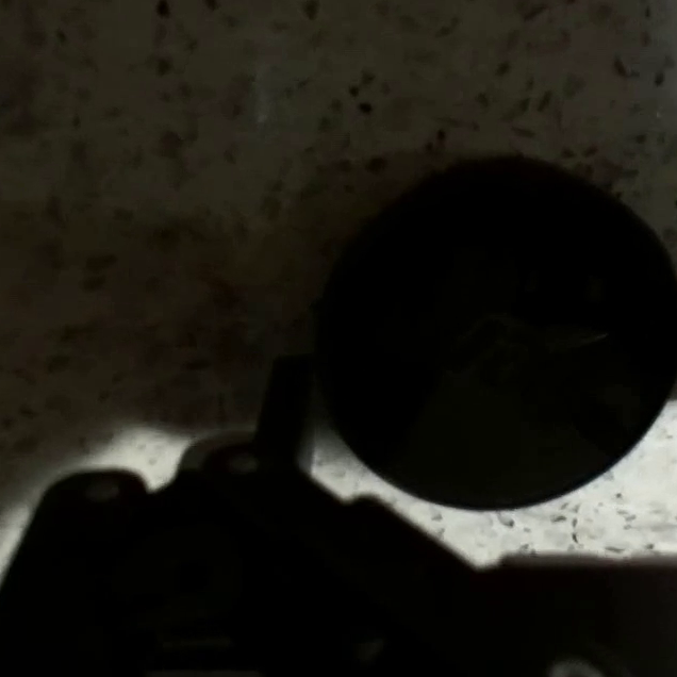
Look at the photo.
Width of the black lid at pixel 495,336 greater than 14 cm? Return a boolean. false
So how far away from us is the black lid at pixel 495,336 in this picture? 157 mm
